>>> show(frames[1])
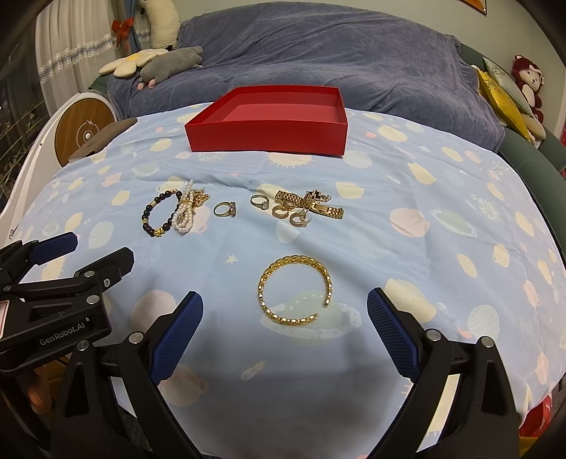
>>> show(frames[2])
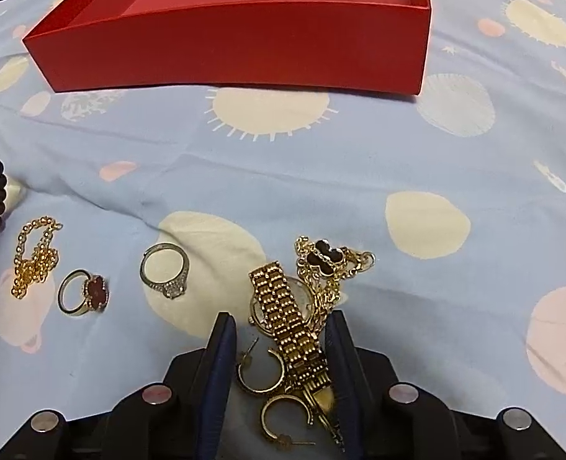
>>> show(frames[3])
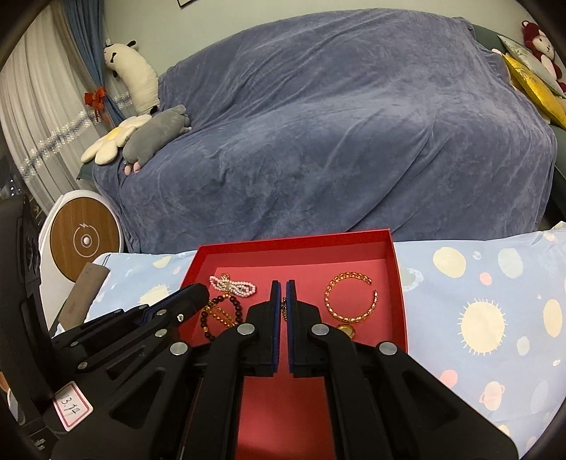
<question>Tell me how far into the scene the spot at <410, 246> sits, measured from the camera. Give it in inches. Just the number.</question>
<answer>9.5</answer>
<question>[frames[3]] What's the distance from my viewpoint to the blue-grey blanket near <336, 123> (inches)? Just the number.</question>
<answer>22.9</answer>
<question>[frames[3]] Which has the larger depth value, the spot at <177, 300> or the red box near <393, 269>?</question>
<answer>red box near <393, 269></answer>
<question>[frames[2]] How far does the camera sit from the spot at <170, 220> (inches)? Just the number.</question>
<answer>6.0</answer>
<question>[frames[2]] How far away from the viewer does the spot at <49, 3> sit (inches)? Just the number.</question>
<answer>12.6</answer>
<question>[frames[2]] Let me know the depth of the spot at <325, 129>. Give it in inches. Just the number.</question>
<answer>6.9</answer>
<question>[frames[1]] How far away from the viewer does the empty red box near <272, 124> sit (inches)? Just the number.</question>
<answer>10.5</answer>
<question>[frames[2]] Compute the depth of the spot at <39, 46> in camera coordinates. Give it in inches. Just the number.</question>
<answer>7.3</answer>
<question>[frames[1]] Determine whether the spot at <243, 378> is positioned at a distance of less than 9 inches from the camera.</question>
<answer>Yep</answer>
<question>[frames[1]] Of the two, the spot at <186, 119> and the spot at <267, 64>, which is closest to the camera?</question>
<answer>spot at <186, 119></answer>
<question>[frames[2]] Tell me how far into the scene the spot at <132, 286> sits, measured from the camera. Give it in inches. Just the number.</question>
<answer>5.6</answer>
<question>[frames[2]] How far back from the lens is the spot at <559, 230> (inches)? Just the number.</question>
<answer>5.3</answer>
